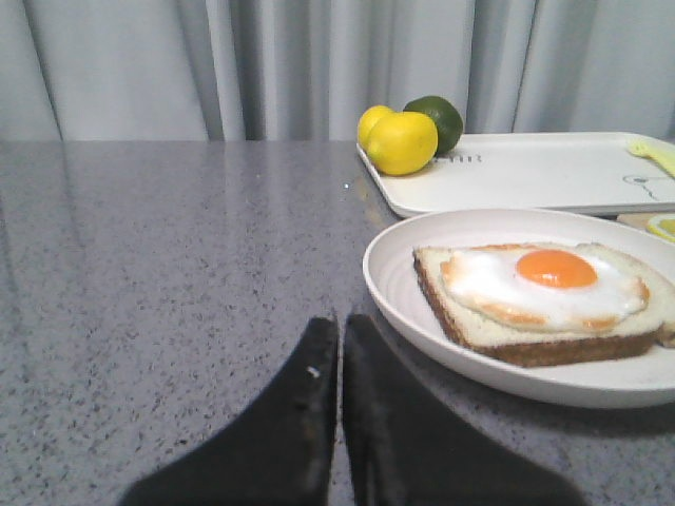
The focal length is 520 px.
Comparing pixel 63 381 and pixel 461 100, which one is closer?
pixel 63 381

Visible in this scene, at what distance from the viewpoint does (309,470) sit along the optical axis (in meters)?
0.062

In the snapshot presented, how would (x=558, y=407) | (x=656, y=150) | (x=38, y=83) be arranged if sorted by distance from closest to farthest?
(x=558, y=407) < (x=656, y=150) < (x=38, y=83)

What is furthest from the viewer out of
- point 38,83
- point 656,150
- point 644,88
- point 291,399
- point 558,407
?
point 644,88

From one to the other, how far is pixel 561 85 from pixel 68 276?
661 millimetres

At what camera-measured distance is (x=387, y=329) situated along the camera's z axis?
0.280 meters

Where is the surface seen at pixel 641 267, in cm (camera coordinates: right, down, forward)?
(17.7, 2.2, 30.5)

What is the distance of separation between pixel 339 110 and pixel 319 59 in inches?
2.83

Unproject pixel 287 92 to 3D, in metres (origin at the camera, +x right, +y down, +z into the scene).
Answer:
(-0.068, -0.184, 0.694)

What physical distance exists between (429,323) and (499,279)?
44 mm

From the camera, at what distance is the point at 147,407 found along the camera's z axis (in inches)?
8.84

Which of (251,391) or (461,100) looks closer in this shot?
(251,391)

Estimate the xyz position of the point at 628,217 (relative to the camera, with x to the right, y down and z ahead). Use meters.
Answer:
(0.220, -0.009, 0.396)

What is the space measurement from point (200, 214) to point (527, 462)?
1.331 ft

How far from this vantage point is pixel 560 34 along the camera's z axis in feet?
2.222

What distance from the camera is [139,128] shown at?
0.679 meters

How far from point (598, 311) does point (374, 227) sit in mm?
194

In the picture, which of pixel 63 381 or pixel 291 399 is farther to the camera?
pixel 63 381

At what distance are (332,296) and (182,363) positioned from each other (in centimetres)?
9.6

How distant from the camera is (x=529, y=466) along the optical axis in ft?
0.203

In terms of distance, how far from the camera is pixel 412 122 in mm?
520

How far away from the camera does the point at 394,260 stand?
0.328 m

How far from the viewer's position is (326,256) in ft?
1.195
